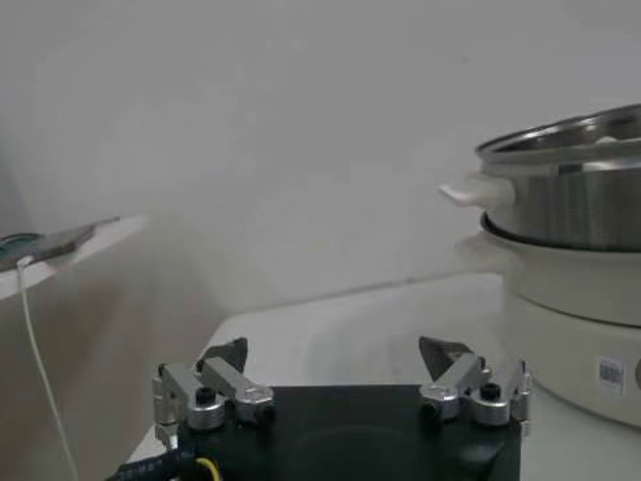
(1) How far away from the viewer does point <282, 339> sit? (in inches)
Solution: 24.3 in
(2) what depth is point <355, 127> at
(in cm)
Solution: 67.5 cm
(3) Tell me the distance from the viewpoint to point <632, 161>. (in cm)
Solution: 26.1 cm
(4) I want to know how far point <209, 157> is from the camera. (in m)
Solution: 0.705 m
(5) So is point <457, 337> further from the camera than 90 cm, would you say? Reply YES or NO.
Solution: NO
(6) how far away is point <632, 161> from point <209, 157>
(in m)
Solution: 0.586 m
